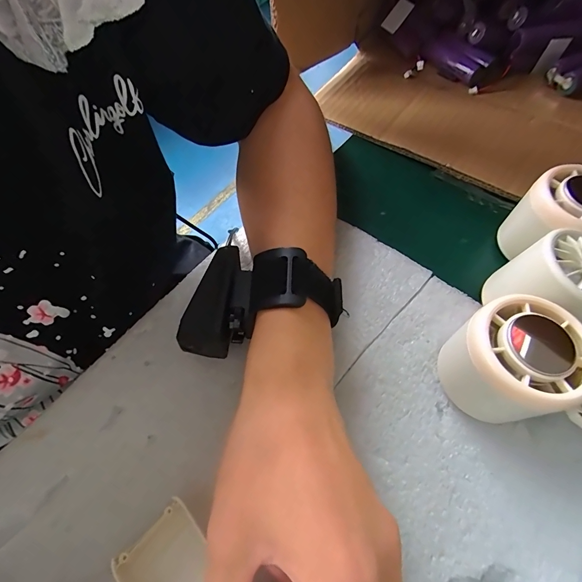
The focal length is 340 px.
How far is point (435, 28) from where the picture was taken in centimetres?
34.3

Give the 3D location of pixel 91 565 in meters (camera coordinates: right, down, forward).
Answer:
(-0.105, 0.144, 0.179)

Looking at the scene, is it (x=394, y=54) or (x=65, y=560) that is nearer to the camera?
(x=65, y=560)

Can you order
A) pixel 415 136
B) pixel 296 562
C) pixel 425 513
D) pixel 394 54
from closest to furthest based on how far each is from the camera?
1. pixel 296 562
2. pixel 425 513
3. pixel 415 136
4. pixel 394 54

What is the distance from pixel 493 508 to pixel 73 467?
0.768 feet

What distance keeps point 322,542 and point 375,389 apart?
0.323ft

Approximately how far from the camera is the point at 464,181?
0.281 m

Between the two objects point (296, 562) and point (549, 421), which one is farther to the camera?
point (549, 421)

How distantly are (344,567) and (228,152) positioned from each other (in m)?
1.214

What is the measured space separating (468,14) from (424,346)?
323 mm

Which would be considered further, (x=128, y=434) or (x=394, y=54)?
(x=394, y=54)

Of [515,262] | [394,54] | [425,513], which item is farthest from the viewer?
[394,54]

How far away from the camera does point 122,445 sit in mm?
204

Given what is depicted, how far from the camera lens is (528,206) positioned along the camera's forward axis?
219mm

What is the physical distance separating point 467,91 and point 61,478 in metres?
0.448

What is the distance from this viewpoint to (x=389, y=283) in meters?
0.235

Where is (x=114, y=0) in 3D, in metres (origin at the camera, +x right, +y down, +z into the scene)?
(-0.070, -0.115, 0.133)

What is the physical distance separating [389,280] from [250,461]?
0.152 m

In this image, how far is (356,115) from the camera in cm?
32.3

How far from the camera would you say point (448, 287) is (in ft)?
0.770

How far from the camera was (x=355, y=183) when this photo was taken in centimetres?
33.5

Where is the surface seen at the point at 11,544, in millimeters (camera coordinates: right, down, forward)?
(-150, 136, 183)

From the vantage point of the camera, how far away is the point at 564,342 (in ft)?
0.529
